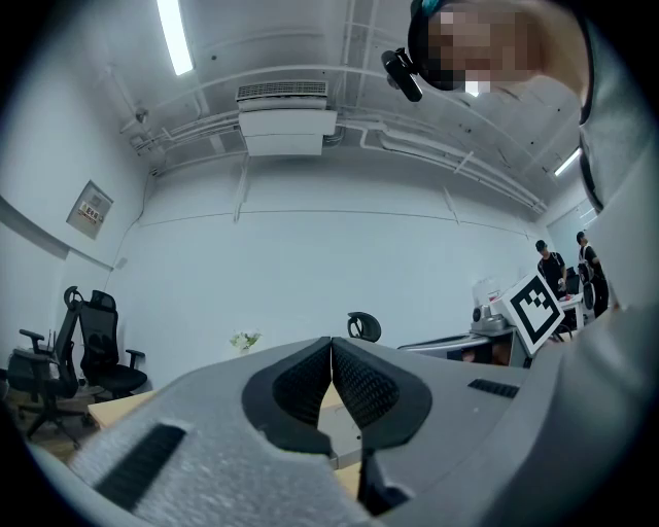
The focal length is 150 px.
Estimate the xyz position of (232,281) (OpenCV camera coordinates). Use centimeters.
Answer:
(-83.0, 18.2, 120.7)

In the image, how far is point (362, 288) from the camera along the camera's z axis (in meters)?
1.268

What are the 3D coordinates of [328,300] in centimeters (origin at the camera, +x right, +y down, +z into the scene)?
(0.1, 31.7, 121.4)

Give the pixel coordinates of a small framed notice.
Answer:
(92, 210)

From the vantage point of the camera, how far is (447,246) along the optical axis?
59.02 inches

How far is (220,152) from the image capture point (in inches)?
66.02

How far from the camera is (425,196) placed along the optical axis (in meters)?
1.763

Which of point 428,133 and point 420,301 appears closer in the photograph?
point 420,301

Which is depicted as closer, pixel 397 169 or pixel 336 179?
pixel 336 179

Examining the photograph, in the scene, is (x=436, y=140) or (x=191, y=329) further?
(x=436, y=140)

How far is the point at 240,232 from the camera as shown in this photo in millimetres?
1384

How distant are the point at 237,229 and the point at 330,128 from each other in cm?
140.1

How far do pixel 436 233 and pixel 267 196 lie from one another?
1.930m

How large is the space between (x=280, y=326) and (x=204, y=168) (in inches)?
93.71

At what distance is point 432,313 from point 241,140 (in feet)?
10.428

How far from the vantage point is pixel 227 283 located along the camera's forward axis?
3.925 feet

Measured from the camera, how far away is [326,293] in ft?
4.042

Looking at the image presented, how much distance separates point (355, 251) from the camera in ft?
4.557
